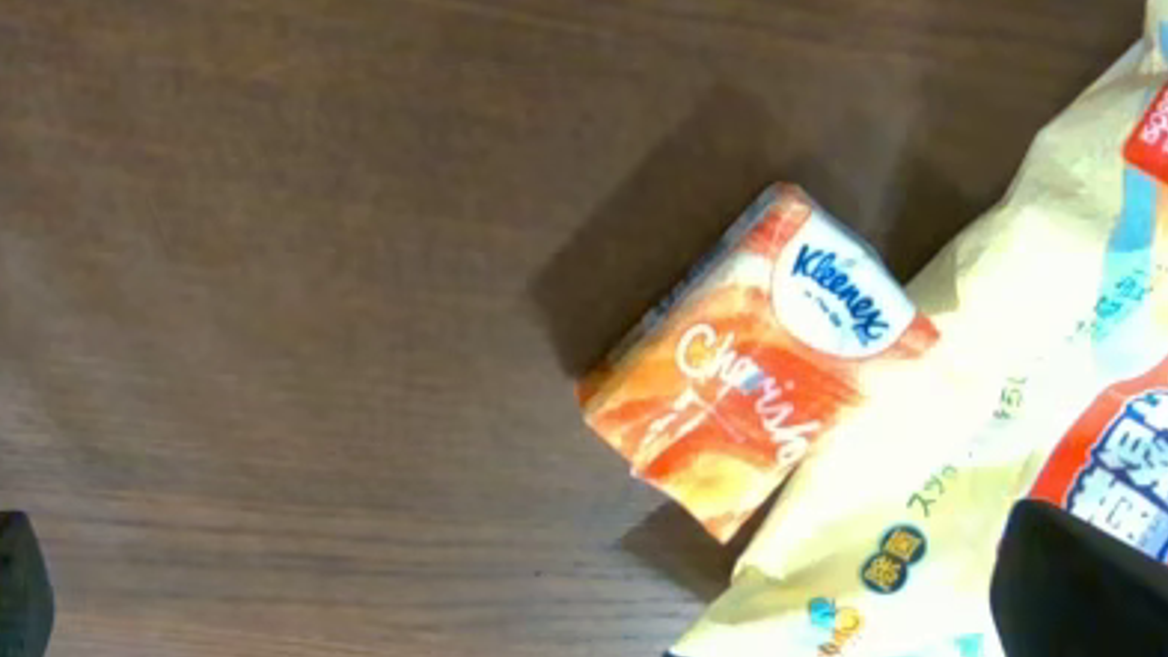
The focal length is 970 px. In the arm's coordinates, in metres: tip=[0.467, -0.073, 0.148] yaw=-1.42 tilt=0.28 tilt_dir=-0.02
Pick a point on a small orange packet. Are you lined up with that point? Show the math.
Small orange packet: at (714, 396)
Going straight down, the gripper lands at: (494, 241)
Offset right in the picture ≈ 0.052 m
Offset up in the picture ≈ -0.031 m
Picture right, in the arm's axes = (cos(yaw), sin(yaw)) = (cos(-1.42), sin(-1.42)) = (0.150, -0.989)
Picture up, in the arm's axes = (-sin(yaw), cos(yaw)) = (0.989, 0.150)
Move = offset right · picture right + offset up · picture up = 0.052 · (0.150, -0.989) + (-0.031) · (0.989, 0.150) = (-0.023, -0.056) m
Goal = tip + move = (0.467, -0.073) + (-0.023, -0.056) = (0.444, -0.129) m
Distance to move = √((-0.023)² + (-0.056)²) = 0.061 m
Lined up (within 0.02 m)? 0.061 ≥ 0.02, so no
